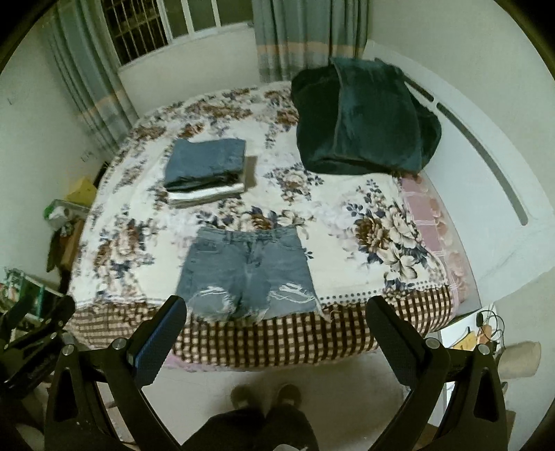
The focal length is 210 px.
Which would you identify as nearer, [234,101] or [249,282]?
[249,282]

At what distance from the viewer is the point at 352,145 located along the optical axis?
29.57 inches

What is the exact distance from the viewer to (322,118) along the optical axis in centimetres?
80.6

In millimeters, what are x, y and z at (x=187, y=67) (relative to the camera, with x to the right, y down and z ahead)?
(-752, -1414, 1257)

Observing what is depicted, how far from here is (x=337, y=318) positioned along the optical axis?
596 mm

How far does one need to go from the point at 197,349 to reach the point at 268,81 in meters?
1.907

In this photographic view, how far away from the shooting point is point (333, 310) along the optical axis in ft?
1.997

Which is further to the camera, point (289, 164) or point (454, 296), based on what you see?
point (289, 164)

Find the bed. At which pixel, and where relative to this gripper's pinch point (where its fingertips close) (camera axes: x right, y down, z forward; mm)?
(347,333), offset (211, 258, 443)

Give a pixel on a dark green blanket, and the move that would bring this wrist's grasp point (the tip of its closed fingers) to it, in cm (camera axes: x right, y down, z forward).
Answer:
(360,117), offset (34.0, -51.5, 59.4)

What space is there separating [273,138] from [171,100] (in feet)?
4.288

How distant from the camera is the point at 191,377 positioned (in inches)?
35.89

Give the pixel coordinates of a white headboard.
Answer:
(486, 166)

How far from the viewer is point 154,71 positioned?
1202 millimetres

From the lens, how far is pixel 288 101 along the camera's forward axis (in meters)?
1.188

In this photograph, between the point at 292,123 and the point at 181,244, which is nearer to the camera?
the point at 181,244

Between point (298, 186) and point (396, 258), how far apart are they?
475mm

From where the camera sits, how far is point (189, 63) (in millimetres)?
1228

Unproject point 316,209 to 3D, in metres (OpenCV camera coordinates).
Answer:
(0.151, -0.101, 0.795)

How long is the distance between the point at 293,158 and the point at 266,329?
729mm
